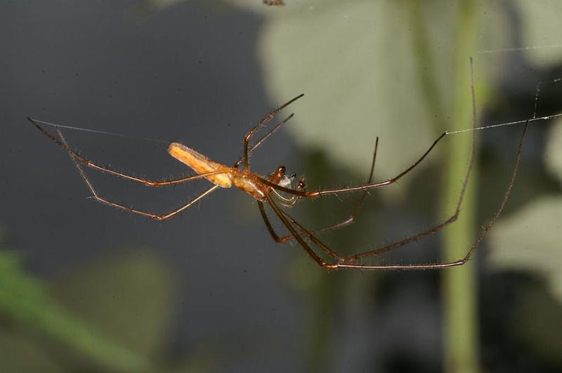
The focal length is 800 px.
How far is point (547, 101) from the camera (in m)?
0.097
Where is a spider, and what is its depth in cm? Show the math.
Pixel: (284, 183)
Edge pixels: (31, 120), (492, 221)
Apparent span = √((492 − 31)² + (221 − 120)²) = 472 px
Actual span ≈ 5.3 cm
Distance from the camera = focal length × actual span ÷ apparent span = 800 × 5.3 ÷ 472 = 9.0 cm
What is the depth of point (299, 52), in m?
0.099
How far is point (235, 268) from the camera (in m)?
0.114
